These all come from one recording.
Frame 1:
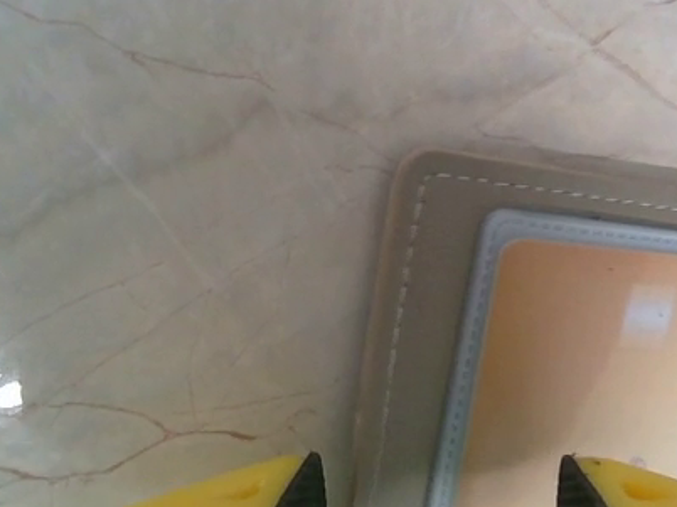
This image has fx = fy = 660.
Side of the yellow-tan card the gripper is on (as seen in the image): left
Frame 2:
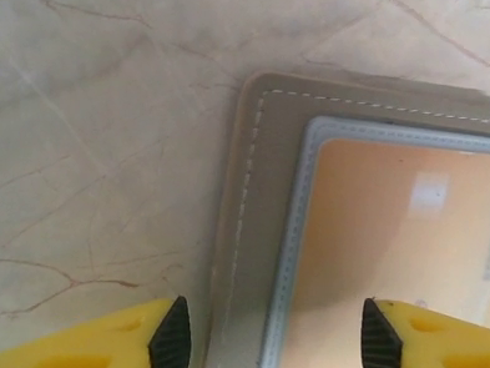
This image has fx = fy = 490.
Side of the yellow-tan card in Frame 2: right.
